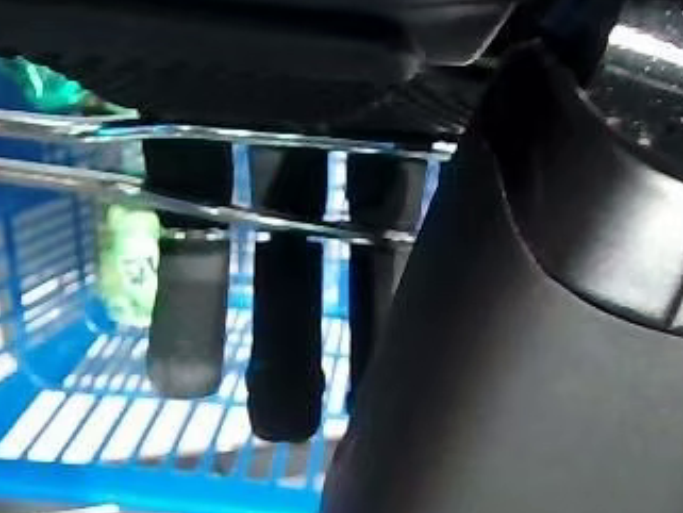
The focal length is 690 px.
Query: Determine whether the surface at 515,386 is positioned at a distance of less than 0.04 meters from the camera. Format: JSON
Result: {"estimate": false}
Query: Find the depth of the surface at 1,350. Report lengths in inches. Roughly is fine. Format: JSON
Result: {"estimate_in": 16}
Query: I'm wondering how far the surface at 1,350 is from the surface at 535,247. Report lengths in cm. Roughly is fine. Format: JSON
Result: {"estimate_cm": 41}
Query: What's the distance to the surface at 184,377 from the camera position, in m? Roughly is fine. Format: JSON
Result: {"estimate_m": 0.18}
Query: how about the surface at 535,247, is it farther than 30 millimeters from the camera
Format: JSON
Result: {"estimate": true}
